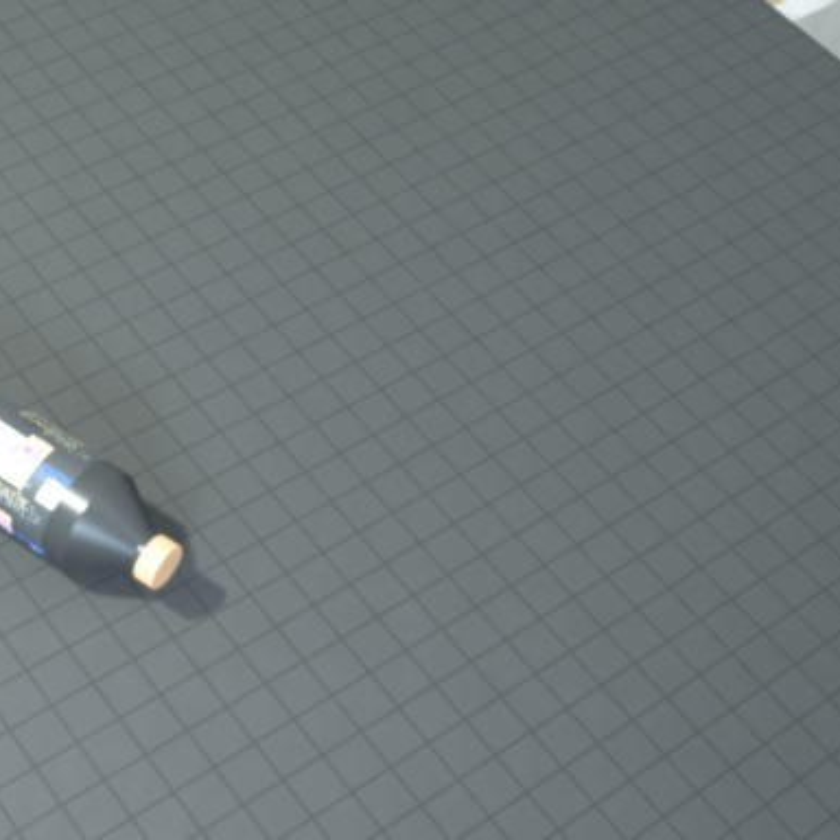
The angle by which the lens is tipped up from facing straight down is 39 deg.
